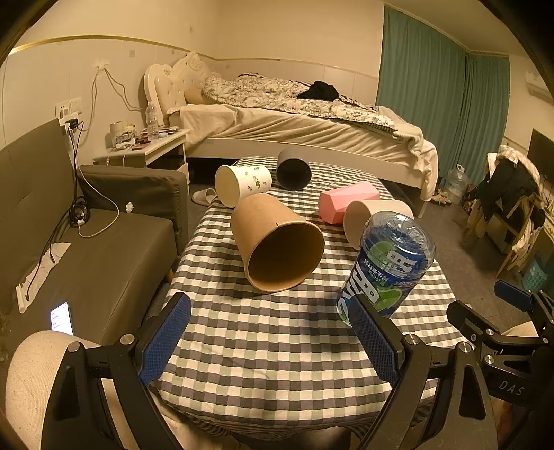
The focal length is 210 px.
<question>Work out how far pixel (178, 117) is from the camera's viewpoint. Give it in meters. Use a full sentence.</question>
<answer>The range from the camera to pixel (178, 117) is 1.169 meters.</answer>
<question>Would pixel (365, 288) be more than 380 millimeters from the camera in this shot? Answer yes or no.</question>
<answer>No</answer>
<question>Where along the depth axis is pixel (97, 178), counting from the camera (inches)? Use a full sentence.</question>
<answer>Pixel (97, 178) is at a depth of 24.6 inches.</answer>
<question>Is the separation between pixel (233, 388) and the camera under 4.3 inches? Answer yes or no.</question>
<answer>No</answer>
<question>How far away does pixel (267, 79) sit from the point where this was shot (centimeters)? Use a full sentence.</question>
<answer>Pixel (267, 79) is at a depth of 157.2 centimeters.</answer>
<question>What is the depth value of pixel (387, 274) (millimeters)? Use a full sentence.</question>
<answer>Pixel (387, 274) lies at roughly 145 millimeters from the camera.</answer>
